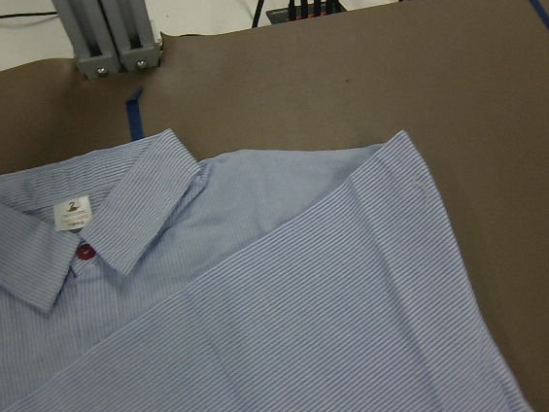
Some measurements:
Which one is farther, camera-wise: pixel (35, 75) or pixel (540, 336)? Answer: Pixel (35, 75)
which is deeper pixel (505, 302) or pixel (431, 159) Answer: Pixel (431, 159)
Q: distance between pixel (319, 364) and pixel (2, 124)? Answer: Approximately 30.8 centimeters
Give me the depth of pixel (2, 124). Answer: Approximately 36.1 centimeters
